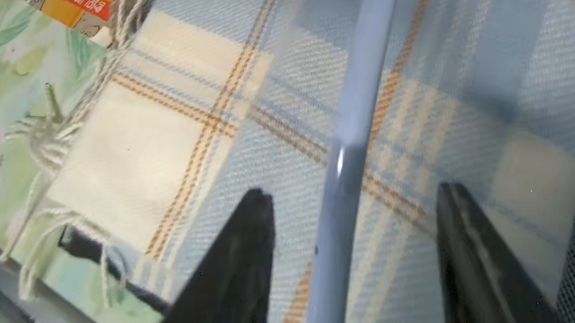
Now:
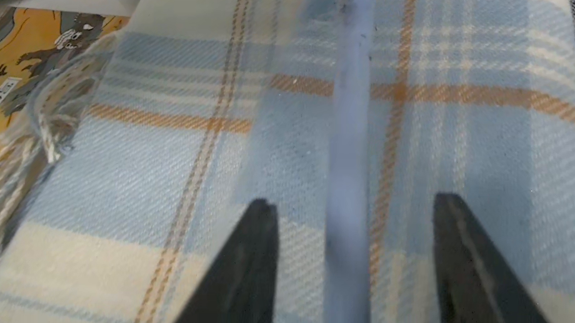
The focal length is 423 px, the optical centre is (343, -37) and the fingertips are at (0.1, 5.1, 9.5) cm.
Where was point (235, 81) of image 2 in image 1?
out of view
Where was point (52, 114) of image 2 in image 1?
out of view
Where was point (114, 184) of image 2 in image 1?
out of view
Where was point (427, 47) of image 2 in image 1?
out of view
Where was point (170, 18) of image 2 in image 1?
out of view
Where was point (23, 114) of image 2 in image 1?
out of view
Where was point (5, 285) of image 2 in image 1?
[142, 47]
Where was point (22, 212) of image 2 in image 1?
[151, 2]
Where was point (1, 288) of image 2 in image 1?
[140, 48]
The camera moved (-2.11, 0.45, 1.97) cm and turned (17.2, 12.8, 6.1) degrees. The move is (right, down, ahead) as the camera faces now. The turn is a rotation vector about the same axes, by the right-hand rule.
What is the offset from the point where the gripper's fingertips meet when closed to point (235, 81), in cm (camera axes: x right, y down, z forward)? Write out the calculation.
Match in image 1: out of view, so can't triangulate
Estimated depth ≈ 24.0 cm
Right of the camera ≈ -6.1 cm
Down from the camera ≈ 6.3 cm
From the fingertips = (right, down, depth) - fingertips = (-6.1, 6.3, 24.0) - (0.1, 5.1, 9.5) = (-6.2, 1.2, 14.5) cm
Between the fingers? no
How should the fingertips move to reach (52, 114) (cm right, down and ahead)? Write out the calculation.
Match in image 1: out of view, so can't triangulate
Estimated depth ≈ 24.5 cm
Right of the camera ≈ -16.9 cm
Down from the camera ≈ 8.2 cm
From the fingertips = (right, down, depth) - fingertips = (-16.9, 8.2, 24.5) - (0.1, 5.1, 9.5) = (-17.0, 3.1, 15.0) cm
Between the fingers? no
